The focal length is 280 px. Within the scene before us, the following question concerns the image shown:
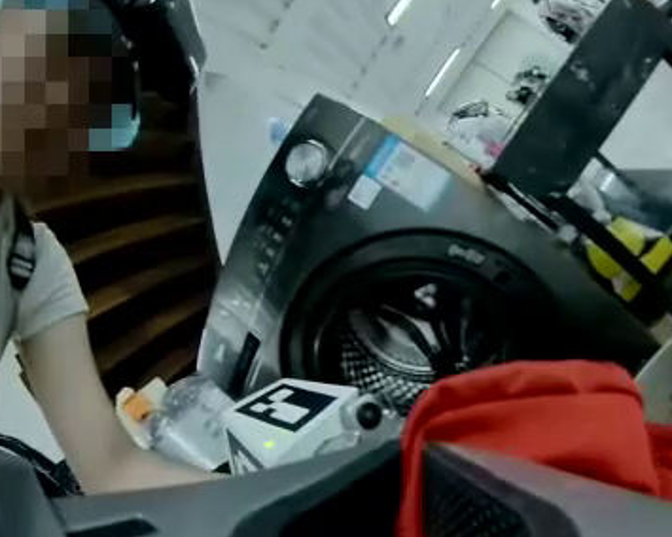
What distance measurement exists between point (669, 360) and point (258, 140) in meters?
1.992

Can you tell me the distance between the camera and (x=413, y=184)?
0.375m

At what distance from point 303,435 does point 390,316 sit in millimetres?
783

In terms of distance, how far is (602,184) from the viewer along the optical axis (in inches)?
34.67

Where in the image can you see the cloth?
(538, 403)

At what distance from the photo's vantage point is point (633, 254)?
15.37 inches

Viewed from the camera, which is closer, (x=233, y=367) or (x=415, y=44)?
(x=233, y=367)

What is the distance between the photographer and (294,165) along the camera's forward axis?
0.414 meters

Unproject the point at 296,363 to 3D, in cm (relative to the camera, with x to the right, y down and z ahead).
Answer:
(-7.3, 16.4, 49.3)

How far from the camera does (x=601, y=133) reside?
353mm

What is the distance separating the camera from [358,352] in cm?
89.0

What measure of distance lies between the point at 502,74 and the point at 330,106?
6.124 metres

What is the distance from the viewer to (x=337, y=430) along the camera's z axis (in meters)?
0.155

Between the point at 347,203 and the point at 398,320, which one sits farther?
the point at 398,320

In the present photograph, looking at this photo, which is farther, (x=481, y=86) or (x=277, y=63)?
(x=481, y=86)

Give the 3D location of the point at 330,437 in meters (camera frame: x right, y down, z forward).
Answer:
(-0.007, 0.096, 0.150)

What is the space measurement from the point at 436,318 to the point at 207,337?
639 mm

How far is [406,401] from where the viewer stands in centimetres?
77.9
